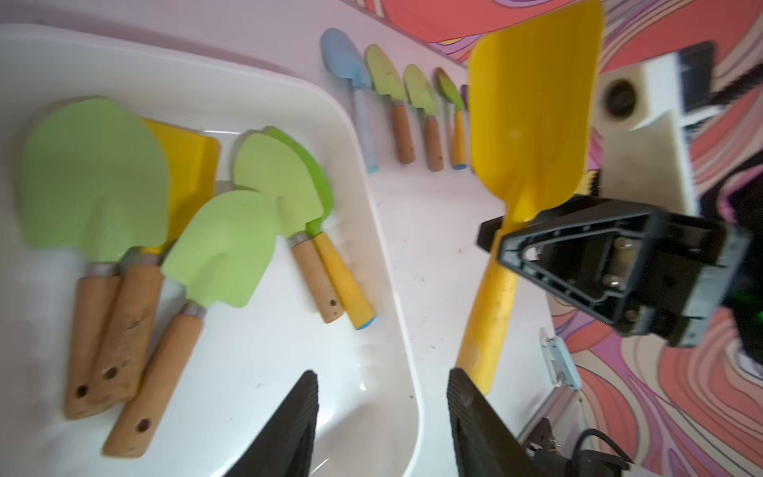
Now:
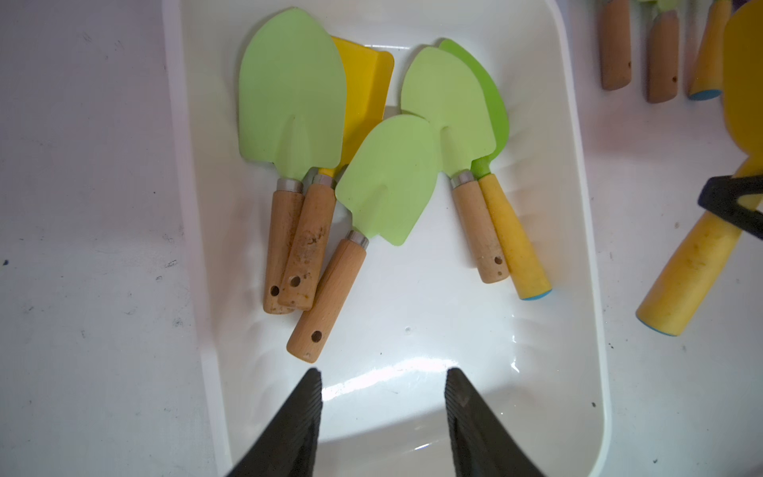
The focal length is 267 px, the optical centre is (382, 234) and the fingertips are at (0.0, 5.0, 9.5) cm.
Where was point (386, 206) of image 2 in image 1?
[225, 272]
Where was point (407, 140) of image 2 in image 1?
[244, 210]
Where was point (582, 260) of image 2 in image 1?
[388, 291]
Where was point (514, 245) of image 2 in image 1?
[344, 288]
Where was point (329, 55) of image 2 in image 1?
[145, 140]
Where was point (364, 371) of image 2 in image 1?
[212, 443]
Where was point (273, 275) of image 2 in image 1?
[78, 374]
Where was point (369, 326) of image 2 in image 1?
[215, 395]
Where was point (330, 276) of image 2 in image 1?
[160, 356]
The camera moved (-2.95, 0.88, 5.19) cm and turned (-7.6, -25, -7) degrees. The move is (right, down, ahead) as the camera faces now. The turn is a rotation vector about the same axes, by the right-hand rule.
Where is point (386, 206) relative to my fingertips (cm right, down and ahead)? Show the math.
Same point in image 1: (225, 272)
Lens distortion: small
With the camera's turn undone = (225, 272) rotated by (7.6, 25, 7) degrees = (356, 223)
Parallax in x = 356 - 386 = -30 px
Pixels from centre = 356 - 382 = -26 px
Depth = (focal length * move right - pixels from centre * move ahead) / parallax = (267 * (-2.95) - (-26) * 5.19) / (-30) = (-787.65 - (-134.94)) / (-30) = -652.71 / (-30) = 21.8 cm
Right of the camera = (x - centre x) * depth / focal length = (386 - 382) * 21.8 / 267 = 0.3 cm
Down from the camera = (y - centre y) * depth / focal length = (206 - 234) * 21.8 / 267 = -2.3 cm
From the fingertips = (right, down, depth) - fingertips = (0.3, -2.3, 21.8) - (0.0, 5.0, 9.5) = (0.3, -7.3, 12.3) cm
Would closing now pinch that exact spot? no
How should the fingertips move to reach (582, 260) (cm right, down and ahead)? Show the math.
Same point in image 1: (388, 291)
Lens distortion: small
With the camera's turn undone = (388, 291) rotated by (7.6, 25, 7) degrees = (506, 266)
Parallax in x = 506 - 582 = -76 px
Pixels from centre = 506 - 382 = 124 px
Depth = (focal length * move right - pixels from centre * move ahead) / parallax = (267 * (-2.95) - 124 * 5.19) / (-76) = (-787.65 - 643.56) / (-76) = -1431.21 / (-76) = 18.8 cm
Right of the camera ~ 14.2 cm
Down from the camera ~ 1.7 cm
From the fingertips = (right, down, depth) - fingertips = (14.2, 1.7, 18.8) - (0.0, 5.0, 9.5) = (14.2, -3.3, 9.3) cm
Would closing now pinch that exact spot? no
